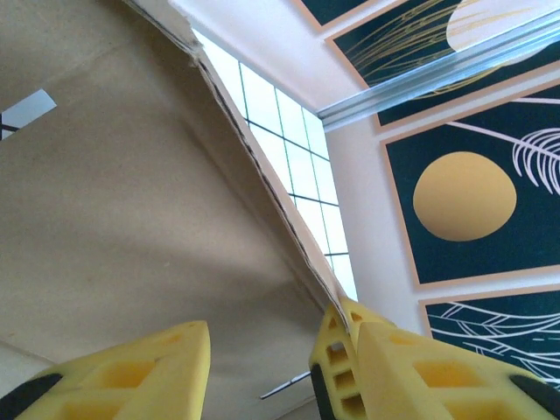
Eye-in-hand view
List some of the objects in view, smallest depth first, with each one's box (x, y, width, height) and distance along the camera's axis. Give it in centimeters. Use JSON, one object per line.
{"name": "framed botanical art print", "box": [327, 0, 233, 132], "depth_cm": 59.9}
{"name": "framed botanical art print", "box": [421, 284, 139, 106], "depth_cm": 60.7}
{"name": "framed botanical art print", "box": [382, 85, 178, 201], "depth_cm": 66.2}

